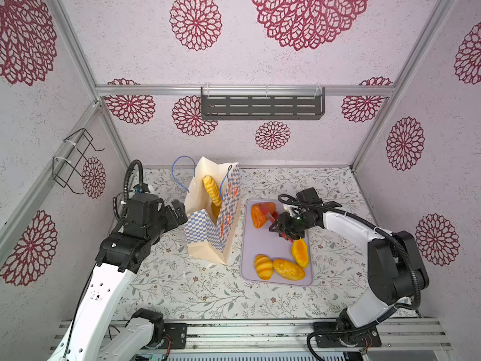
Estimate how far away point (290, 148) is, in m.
1.216
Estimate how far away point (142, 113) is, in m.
1.042
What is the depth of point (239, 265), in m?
0.895
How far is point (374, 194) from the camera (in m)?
1.146
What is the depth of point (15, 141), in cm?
61.6
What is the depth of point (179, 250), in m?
0.953
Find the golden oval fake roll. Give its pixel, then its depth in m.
(287, 270), 0.843 m
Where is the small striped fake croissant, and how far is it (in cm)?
(264, 265), 86.7 cm
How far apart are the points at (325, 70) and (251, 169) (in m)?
0.544
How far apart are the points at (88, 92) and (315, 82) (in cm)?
89.2
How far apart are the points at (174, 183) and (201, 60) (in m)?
0.556
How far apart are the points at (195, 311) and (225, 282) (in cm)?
13.6
